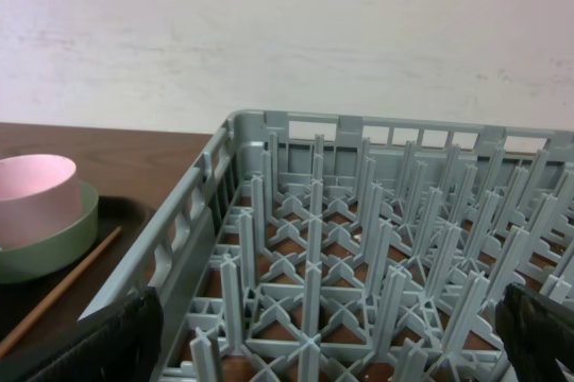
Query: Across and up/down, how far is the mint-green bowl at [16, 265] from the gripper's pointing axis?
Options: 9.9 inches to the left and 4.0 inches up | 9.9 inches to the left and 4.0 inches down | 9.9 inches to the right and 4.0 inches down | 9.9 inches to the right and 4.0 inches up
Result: 9.9 inches to the left and 4.0 inches down
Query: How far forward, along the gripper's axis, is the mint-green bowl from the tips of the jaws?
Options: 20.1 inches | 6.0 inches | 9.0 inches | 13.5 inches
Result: 6.0 inches
